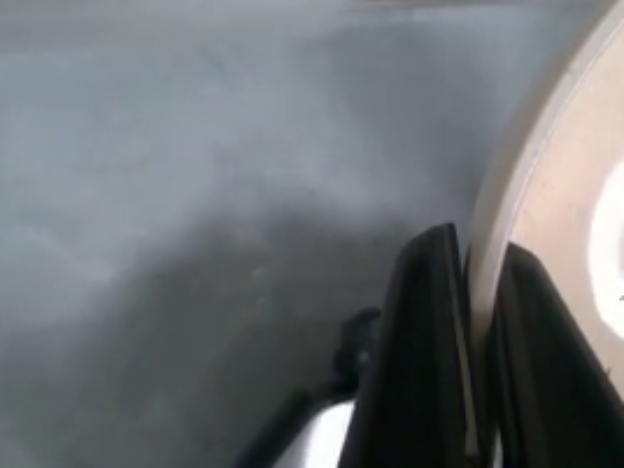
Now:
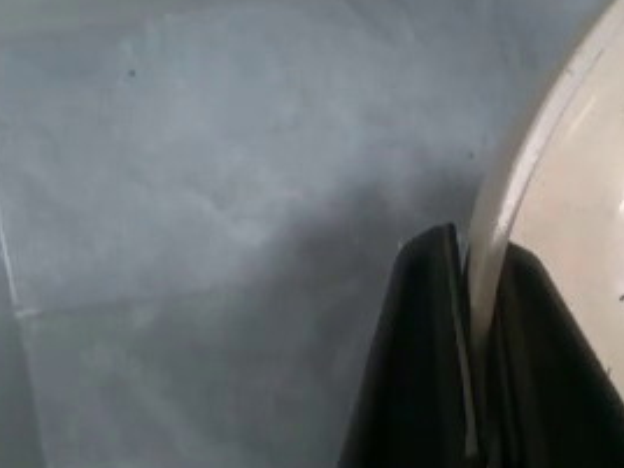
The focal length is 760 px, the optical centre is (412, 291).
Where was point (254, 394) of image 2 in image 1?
[105, 431]
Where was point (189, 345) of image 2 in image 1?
[34, 385]
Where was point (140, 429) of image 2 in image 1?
out of view
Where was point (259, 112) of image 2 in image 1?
[106, 150]
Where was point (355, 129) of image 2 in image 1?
[203, 167]
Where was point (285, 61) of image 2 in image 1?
[132, 101]
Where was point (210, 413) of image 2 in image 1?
[57, 454]
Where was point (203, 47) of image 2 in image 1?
[47, 85]
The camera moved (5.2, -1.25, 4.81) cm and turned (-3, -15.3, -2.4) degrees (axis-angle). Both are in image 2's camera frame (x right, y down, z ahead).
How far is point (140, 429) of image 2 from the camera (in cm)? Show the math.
Match in image 1: out of view, so can't triangulate
Estimated depth ≈ 68.9 cm
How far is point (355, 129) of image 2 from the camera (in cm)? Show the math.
Match in image 1: (203, 167)
Lens distortion: small
Corrected for the turn = (203, 167) rotated by (3, 15.3, 2.4) degrees = (416, 126)
Shift in x = 416 - 355 = 61 px
Pixels from centre = 416 - 412 = 4 px
Depth = (focal length × move right - pixels from centre × move ahead) / shift = (760 × 5.2 - 4 × 4.81) / 61 = (3952 - 19.24) / 61 = 3932.76 / 61 = 64.5 cm
